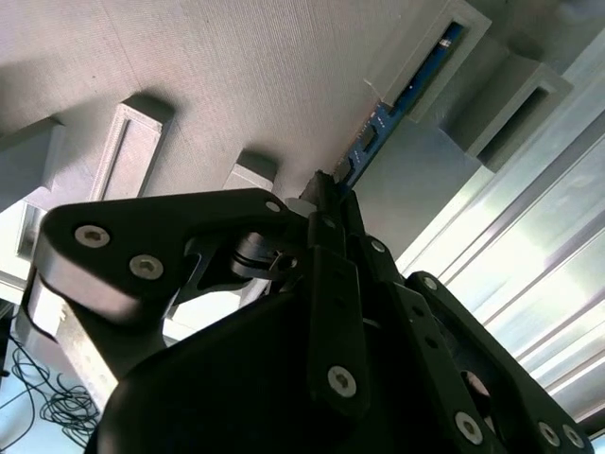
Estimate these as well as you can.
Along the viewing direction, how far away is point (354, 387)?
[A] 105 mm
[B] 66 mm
[B] 66 mm

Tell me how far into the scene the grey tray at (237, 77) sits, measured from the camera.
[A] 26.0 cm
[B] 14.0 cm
[B] 14.0 cm

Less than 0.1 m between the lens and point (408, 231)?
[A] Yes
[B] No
[B] No

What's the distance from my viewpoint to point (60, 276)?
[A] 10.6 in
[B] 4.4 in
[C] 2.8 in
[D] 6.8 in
[C] 2.8 in

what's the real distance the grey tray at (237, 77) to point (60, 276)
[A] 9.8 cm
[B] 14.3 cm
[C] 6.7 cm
[A] 9.8 cm

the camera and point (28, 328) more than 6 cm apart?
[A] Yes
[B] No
[A] Yes

